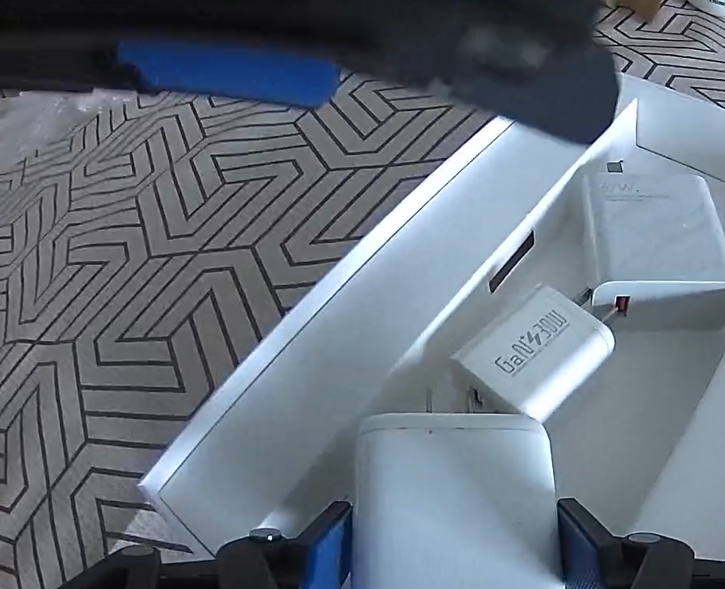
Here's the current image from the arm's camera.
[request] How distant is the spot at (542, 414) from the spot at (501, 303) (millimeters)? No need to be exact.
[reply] 63
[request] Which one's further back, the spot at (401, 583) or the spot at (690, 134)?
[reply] spot at (690, 134)
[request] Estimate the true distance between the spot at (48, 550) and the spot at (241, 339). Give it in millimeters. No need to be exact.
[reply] 126
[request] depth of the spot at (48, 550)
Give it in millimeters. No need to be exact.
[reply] 205
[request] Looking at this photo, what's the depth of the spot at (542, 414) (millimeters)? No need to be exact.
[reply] 163
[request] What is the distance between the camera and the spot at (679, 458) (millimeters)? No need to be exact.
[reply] 138
